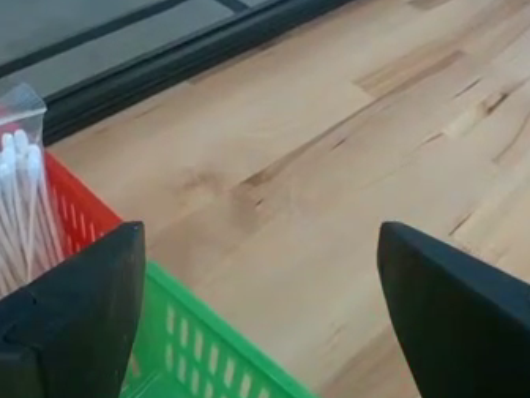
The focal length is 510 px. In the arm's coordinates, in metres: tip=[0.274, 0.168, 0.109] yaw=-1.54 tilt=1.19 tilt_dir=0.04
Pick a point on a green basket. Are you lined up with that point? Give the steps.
Green basket: pixel (205, 384)
Going straight down, the gripper lands at: (262, 376)
Error right in the image ≈ -0.019 m
Error up in the image ≈ 0.011 m
Image right, in the arm's axes = (cos(yaw), sin(yaw)) = (cos(-1.54), sin(-1.54)) = (0.031, -1.000)
Image up, in the arm's axes = (-sin(yaw), cos(yaw)) = (1.000, 0.031)
Move = error right · image right + error up · image up = -0.019 · (0.031, -1.000) + 0.011 · (1.000, 0.031) = (0.010, 0.019) m
Target = tip + move = (0.274, 0.168) + (0.010, 0.019) = (0.284, 0.187) m
Distance to move = √(0.010² + 0.019²) = 0.021 m
Lined up (within 0.02 m)? 0.021 ≥ 0.02, so no
